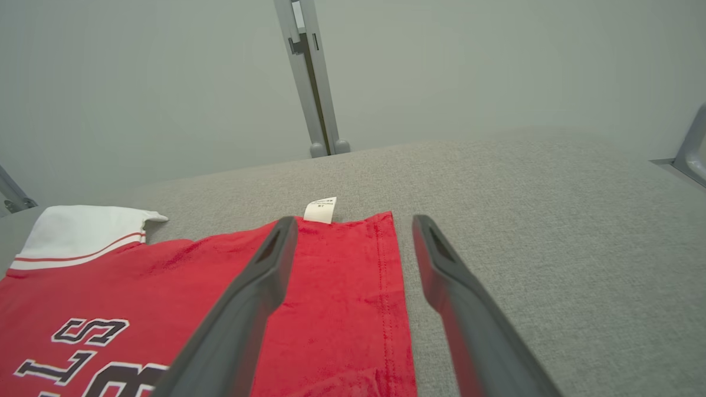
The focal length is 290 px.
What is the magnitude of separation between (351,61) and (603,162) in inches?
21.60

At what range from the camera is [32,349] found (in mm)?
221

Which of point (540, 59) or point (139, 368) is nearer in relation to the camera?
point (139, 368)

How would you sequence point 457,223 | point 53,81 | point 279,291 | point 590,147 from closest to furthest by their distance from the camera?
1. point 279,291
2. point 457,223
3. point 590,147
4. point 53,81

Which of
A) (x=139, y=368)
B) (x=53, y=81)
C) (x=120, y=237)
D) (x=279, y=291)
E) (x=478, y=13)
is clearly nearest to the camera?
(x=279, y=291)

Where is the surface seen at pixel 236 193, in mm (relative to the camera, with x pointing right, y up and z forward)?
(-153, 6, 382)

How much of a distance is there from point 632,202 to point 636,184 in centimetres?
3.8

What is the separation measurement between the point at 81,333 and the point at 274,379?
183 millimetres

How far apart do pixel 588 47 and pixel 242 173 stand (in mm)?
807

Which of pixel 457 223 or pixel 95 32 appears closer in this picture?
pixel 457 223

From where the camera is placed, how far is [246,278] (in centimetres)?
7.8

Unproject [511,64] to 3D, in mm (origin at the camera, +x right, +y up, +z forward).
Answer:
(377, 318, 696)

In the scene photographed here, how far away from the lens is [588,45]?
0.67 metres

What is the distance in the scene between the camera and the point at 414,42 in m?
0.68

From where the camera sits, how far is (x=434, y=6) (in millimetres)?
633

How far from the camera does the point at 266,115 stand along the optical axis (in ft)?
2.54

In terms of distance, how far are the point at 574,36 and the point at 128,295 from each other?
3.050 feet

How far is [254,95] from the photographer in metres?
0.74

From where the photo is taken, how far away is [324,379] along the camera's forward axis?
175 mm

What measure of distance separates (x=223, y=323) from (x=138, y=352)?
21.0cm

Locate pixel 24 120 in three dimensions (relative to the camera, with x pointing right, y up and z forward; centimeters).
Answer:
(-92.6, 22.1, 75.6)

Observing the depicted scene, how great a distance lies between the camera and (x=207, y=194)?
0.40 metres
